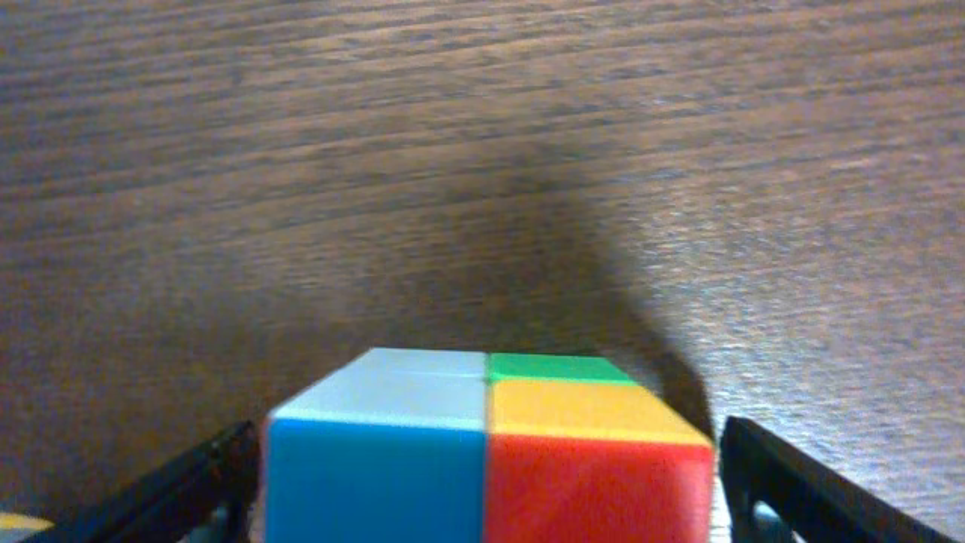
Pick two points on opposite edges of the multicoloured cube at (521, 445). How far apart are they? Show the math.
Real size ≈ 4.8 cm
Edges: (267, 445), (710, 445)
Size in pixels = 710 - 267 = 443 px
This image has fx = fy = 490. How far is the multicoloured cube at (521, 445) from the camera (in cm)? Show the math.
Distance = focal length × real size / size in pixels = 490 × 4.8 / 443 = 5.3 cm
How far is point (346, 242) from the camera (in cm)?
10.3
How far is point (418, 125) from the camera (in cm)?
10.3
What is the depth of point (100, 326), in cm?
10.5
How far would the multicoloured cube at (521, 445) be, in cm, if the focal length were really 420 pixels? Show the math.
Distance = focal length × real size / size in pixels = 420 × 4.8 / 443 = 4.6 cm
